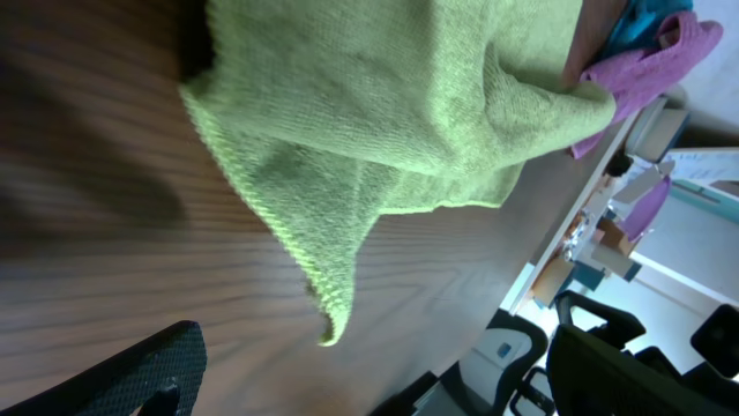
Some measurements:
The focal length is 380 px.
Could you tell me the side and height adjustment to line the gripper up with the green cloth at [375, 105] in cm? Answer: 0.2 cm to the right and 4.9 cm up, then it's aligned.
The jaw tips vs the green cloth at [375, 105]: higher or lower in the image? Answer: In the image, the jaw tips appear lower than the green cloth at [375, 105].
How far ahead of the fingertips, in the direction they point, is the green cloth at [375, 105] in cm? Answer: It's 5.1 cm.
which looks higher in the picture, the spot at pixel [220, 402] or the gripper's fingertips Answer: The gripper's fingertips are higher in the picture.
